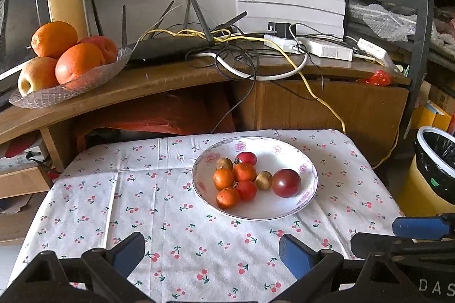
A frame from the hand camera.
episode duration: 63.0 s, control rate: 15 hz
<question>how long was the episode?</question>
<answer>63.0 s</answer>
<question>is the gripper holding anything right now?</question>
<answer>no, nothing</answer>
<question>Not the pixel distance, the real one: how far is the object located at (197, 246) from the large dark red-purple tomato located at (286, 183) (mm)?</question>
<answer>Somewhere around 141mm.</answer>
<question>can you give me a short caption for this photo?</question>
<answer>A robot gripper faces a cloth-covered table with a plate of small round produce, in front of a cluttered wooden desk.</answer>
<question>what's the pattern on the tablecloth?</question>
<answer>It's white with small scattered red and green cherry-like or floral motifs.</answer>
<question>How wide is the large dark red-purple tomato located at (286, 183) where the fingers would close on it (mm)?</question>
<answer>41mm, roughly.</answer>
